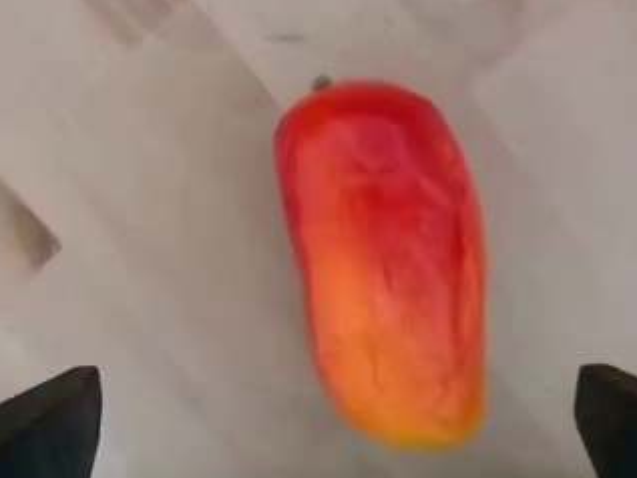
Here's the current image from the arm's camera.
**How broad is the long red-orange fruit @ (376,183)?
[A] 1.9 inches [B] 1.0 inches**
A

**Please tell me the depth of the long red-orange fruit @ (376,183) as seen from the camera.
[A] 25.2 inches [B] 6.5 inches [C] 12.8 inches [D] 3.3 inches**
B

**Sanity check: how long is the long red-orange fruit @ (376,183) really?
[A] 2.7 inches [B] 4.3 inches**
B

